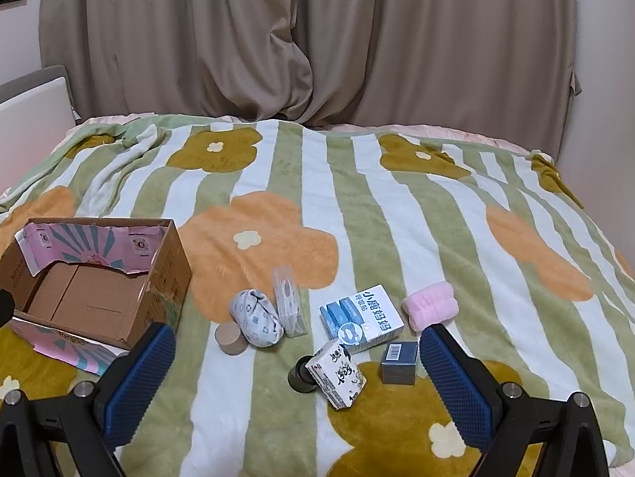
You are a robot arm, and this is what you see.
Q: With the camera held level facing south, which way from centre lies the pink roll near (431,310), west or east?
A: west
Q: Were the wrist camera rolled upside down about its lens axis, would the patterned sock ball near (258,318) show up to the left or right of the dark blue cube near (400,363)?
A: right
